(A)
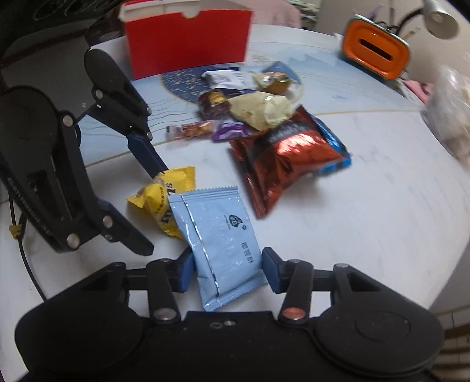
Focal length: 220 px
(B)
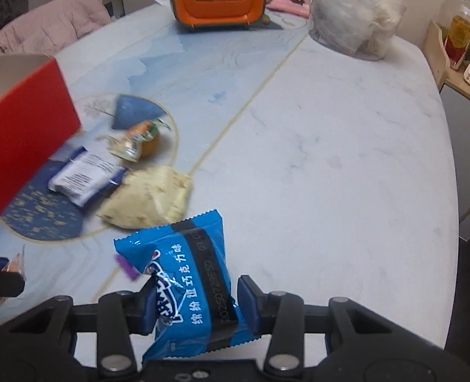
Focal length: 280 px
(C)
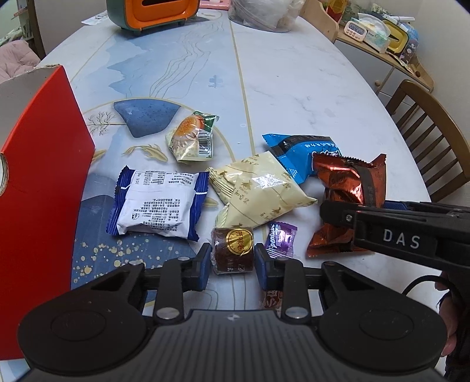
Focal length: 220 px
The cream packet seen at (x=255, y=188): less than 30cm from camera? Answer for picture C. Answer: yes
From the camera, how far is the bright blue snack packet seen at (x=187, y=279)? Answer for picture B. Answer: 12.1cm
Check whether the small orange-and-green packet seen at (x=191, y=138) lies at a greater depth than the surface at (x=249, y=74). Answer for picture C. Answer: no
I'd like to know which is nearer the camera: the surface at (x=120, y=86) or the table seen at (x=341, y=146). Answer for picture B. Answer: the table seen at (x=341, y=146)
